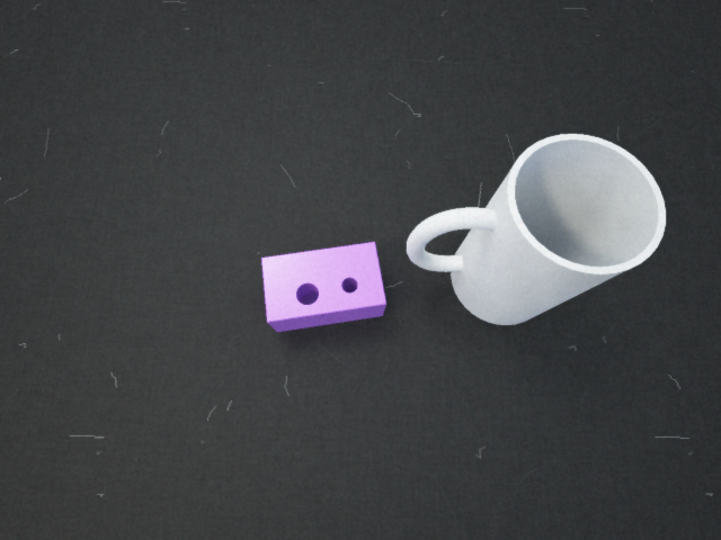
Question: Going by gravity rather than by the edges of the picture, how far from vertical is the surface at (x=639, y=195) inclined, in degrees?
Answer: 0°

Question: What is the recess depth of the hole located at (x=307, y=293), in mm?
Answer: 22mm

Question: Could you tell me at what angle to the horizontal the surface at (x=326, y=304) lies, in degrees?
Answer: 0°

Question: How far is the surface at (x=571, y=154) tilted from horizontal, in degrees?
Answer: 90°

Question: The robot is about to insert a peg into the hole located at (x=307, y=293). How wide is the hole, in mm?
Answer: 13mm

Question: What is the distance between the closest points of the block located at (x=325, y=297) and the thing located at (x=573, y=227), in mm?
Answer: 18mm

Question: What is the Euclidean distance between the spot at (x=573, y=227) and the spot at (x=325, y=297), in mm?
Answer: 148mm

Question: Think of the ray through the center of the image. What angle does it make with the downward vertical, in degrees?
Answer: 19°

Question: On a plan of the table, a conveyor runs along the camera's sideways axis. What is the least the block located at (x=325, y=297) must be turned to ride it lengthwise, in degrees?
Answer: 9°

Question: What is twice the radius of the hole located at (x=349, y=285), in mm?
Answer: 9mm

